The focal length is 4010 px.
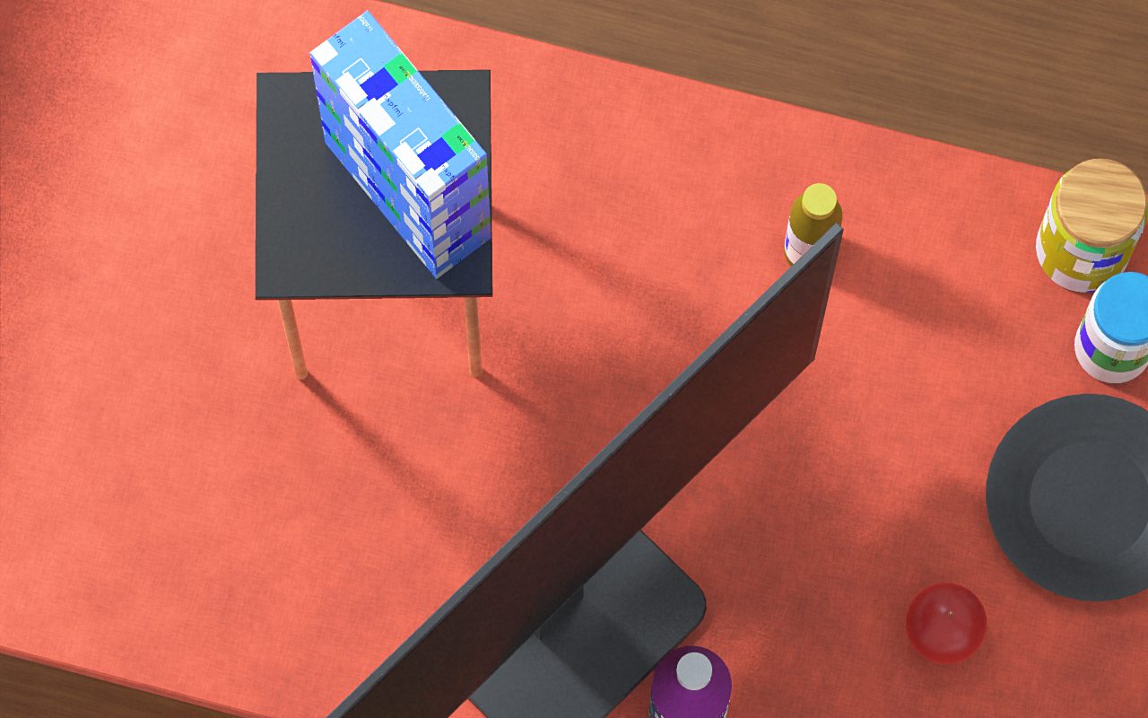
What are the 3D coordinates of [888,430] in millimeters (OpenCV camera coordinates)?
(288, 65, 3675)

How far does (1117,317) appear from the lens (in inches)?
140.44

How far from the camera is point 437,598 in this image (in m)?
3.630

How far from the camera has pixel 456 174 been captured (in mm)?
3181

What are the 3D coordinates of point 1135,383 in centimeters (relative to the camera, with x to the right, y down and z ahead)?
(51.7, 2.3, 368.8)

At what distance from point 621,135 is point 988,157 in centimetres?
34.5

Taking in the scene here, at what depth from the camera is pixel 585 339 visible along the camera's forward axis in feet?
12.131

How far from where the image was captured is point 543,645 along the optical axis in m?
3.608

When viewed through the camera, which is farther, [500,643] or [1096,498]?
[1096,498]

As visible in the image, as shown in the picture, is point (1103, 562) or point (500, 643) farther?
point (1103, 562)

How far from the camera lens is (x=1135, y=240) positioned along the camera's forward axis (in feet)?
11.819

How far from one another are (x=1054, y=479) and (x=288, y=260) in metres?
0.755

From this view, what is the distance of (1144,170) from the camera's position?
4.617 m

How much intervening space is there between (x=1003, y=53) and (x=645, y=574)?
124.5 cm

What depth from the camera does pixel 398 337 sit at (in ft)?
12.132

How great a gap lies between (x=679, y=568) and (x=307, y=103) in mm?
557

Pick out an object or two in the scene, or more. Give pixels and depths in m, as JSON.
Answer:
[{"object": "monitor", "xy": [590, 548], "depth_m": 3.393}, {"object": "plate", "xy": [1074, 496], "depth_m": 3.654}]
